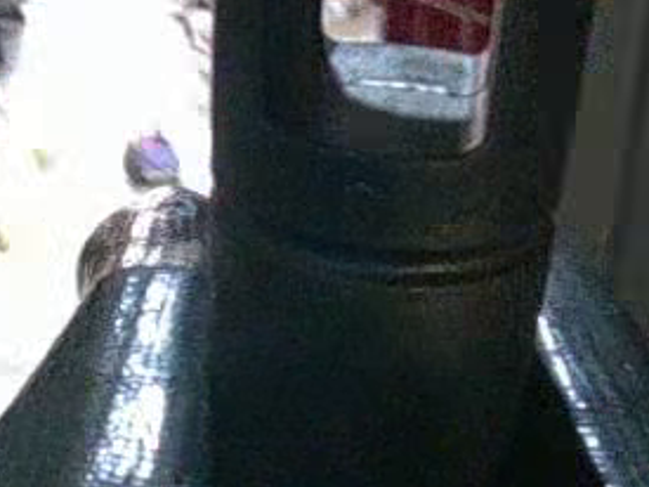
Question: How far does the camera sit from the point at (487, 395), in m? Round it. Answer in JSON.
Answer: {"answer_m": 0.06}

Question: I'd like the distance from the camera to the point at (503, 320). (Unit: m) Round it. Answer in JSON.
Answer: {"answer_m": 0.06}

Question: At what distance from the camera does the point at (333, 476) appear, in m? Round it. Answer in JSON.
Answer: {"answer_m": 0.06}

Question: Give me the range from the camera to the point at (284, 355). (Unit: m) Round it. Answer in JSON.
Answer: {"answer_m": 0.06}

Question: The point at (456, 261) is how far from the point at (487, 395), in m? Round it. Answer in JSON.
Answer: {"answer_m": 0.01}

